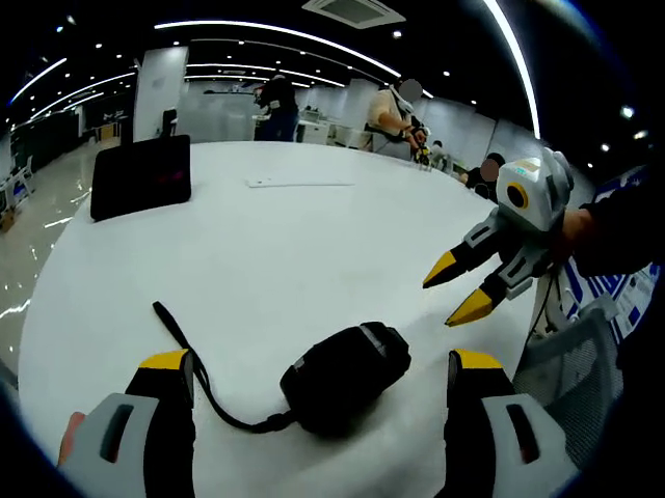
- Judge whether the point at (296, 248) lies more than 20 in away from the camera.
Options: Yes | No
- No
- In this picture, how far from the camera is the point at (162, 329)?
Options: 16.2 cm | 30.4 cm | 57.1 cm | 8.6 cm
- 16.2 cm
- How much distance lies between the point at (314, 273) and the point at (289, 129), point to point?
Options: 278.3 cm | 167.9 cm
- 278.3 cm
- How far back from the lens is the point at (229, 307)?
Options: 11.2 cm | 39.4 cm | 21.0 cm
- 21.0 cm
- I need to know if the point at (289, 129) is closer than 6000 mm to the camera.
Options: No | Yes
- Yes
